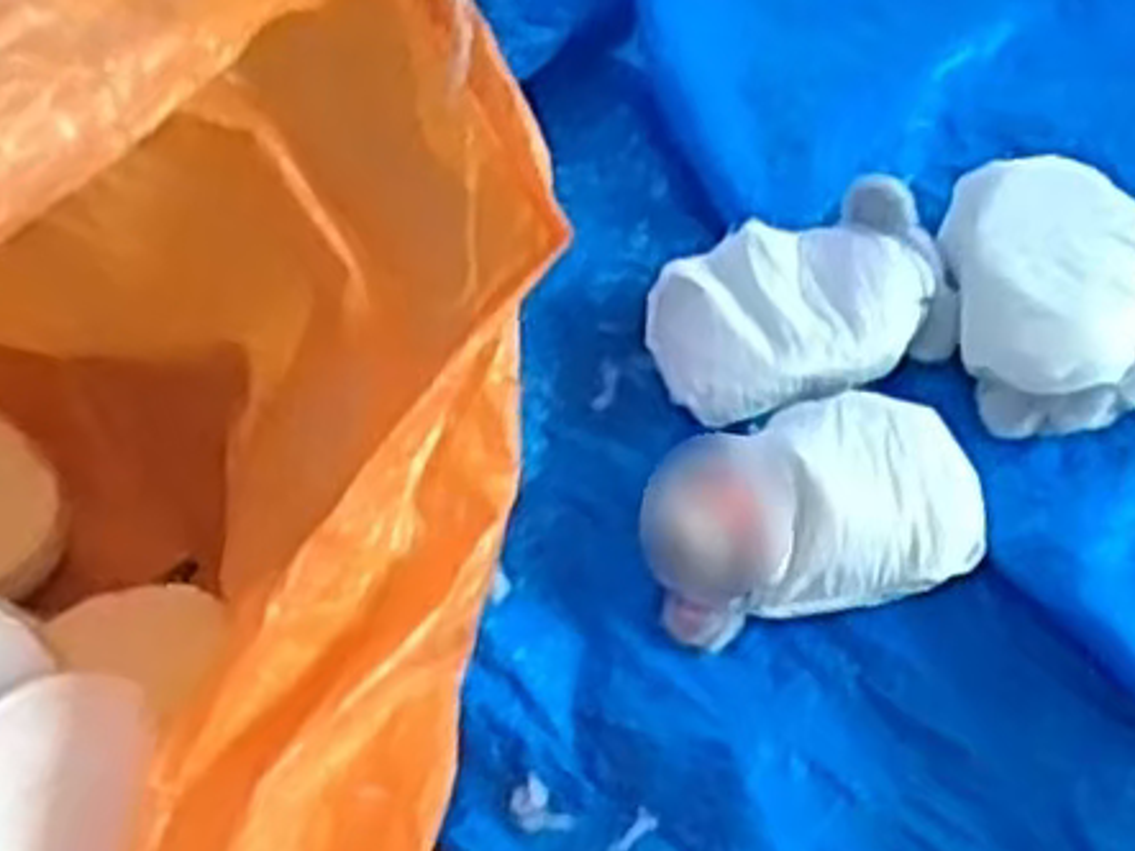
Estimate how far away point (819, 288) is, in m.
0.991
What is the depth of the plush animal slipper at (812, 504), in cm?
93.7
